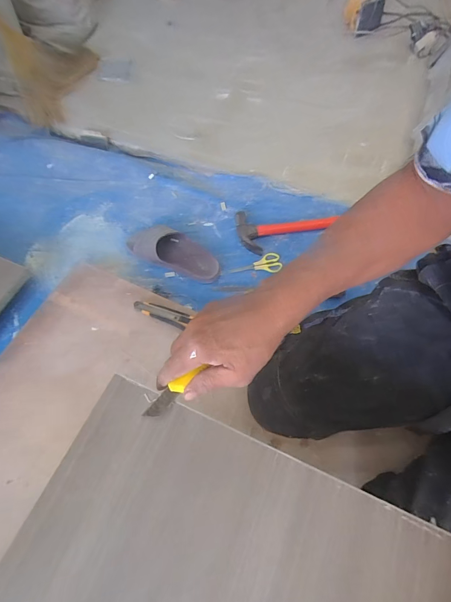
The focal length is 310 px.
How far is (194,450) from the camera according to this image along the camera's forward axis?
30.2 cm

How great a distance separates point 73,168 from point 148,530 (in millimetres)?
934

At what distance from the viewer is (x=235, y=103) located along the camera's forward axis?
1.06 metres

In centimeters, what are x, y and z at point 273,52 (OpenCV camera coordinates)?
(18.3, -93.8, 118.9)

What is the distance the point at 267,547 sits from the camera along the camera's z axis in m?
0.27

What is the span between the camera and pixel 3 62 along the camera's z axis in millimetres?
997

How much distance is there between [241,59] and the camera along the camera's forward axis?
3.724 feet

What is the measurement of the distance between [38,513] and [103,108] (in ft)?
4.08

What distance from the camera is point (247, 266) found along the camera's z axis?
0.76 m

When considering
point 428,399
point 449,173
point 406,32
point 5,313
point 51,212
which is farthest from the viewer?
point 406,32

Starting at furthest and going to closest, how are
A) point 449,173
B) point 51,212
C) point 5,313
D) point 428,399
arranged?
1. point 51,212
2. point 5,313
3. point 428,399
4. point 449,173

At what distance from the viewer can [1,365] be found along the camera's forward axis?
61.9cm

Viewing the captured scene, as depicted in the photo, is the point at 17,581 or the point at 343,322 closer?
the point at 17,581

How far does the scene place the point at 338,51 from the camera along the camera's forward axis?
1.16 metres

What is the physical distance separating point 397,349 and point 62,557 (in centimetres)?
41.0

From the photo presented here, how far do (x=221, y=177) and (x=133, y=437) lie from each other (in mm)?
778

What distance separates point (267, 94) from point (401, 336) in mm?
1005

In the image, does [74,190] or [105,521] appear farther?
[74,190]

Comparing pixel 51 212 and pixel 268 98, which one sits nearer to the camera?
pixel 51 212

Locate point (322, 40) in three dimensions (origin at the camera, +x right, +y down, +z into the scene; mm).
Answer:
(370, -992, 1199)

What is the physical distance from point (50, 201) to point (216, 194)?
17.95 inches

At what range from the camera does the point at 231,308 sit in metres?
0.32

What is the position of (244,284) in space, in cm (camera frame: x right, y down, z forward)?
(4.4, -3.9, 74.2)
